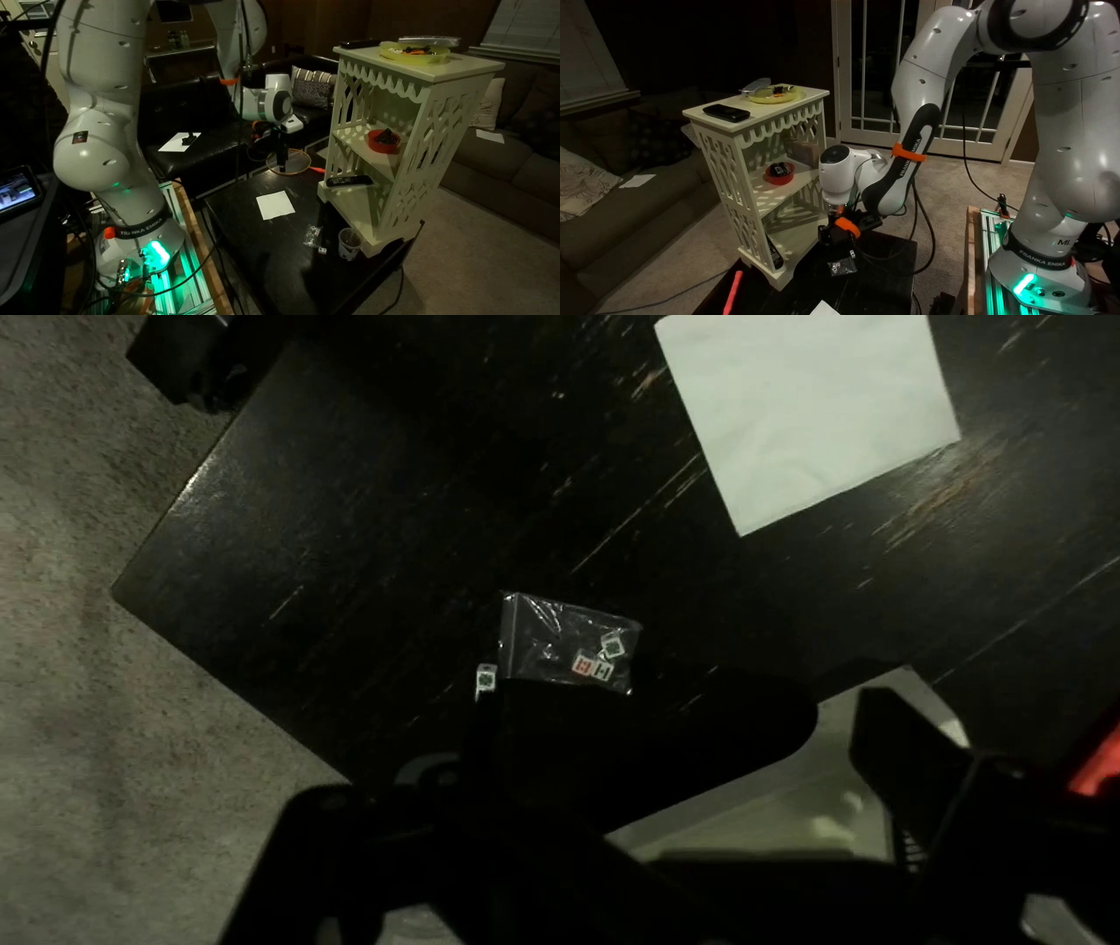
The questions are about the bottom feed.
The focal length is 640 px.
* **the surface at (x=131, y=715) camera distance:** 116 centimeters
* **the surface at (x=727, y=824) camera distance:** 49 centimeters
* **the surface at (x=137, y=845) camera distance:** 130 centimeters
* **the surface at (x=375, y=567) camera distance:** 54 centimeters
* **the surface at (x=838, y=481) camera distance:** 48 centimeters
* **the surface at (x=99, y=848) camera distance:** 131 centimeters
